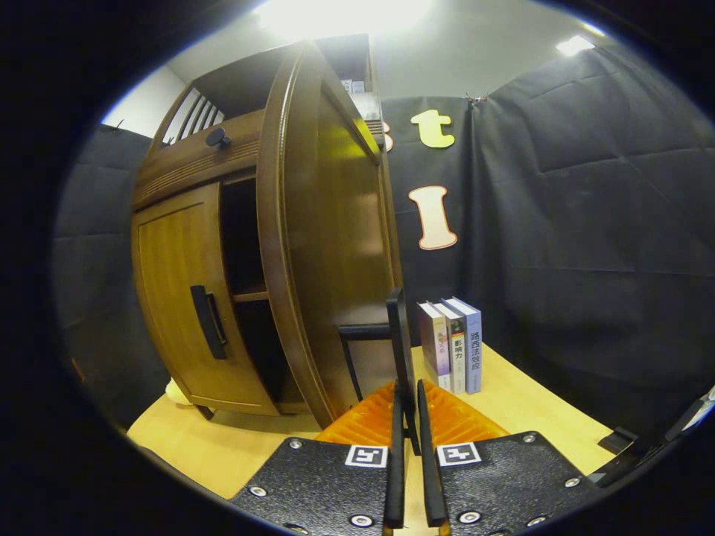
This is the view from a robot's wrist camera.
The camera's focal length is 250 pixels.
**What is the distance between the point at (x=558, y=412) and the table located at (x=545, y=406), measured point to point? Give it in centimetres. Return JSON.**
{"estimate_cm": 4.0}

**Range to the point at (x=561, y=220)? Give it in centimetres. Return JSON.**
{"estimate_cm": 53.9}

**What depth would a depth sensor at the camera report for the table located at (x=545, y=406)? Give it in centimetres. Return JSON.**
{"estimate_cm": 29.2}

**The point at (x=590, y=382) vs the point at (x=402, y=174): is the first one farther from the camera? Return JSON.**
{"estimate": false}

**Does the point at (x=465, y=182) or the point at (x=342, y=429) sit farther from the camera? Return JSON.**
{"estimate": "point at (x=465, y=182)"}

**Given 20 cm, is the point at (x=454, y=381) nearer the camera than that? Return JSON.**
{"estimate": false}

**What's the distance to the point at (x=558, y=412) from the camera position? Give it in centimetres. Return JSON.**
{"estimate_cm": 25.3}

